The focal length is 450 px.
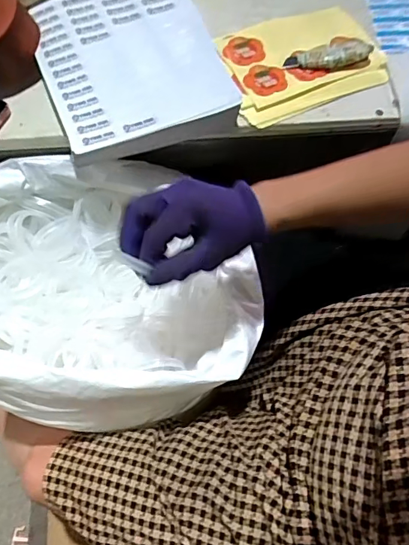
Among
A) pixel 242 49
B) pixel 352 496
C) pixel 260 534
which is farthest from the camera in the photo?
pixel 242 49

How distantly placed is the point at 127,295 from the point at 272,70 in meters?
0.34

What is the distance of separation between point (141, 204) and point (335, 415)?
0.851ft

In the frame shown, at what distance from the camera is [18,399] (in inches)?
18.89

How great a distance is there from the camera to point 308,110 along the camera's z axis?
1.893ft

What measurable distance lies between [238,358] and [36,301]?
25.8cm

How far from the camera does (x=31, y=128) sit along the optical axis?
0.56 metres

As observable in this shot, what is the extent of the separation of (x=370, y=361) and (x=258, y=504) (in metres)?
0.18

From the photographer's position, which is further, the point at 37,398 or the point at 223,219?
the point at 37,398

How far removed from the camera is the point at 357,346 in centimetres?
45.5

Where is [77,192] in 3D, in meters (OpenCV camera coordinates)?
(-0.167, -0.105, 0.597)

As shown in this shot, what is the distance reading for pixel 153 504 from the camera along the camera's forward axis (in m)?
0.48

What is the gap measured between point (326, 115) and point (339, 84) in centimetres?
4.9

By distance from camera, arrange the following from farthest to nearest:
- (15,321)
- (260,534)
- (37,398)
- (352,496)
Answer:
(15,321)
(37,398)
(260,534)
(352,496)

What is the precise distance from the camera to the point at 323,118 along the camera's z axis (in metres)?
0.57

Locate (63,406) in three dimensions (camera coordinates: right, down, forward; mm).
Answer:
(-153, 146, 479)

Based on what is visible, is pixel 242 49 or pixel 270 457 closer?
pixel 270 457

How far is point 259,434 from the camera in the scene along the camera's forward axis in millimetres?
504

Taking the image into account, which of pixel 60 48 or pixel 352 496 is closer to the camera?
pixel 352 496

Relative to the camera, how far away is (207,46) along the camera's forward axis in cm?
64.2

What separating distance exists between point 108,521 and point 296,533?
0.693ft

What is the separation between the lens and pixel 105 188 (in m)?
0.59

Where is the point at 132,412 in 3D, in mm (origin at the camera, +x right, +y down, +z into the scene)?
(-83, 163, 512)
